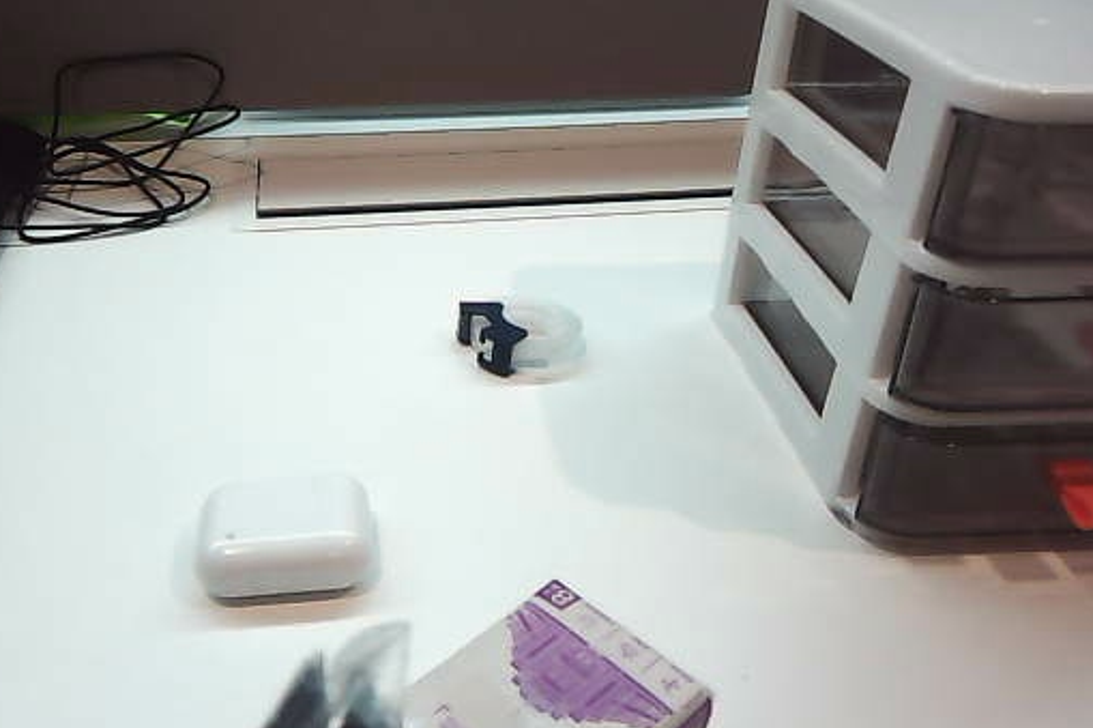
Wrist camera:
(1) Which side of the frame, left or right, is free of the drawer seen at <930, 241>?
Solution: left
(2) Tapping the drawer seen at <930, 241> on its left edge sends it which way, away from the centre or toward the centre of the image?
Solution: away from the centre
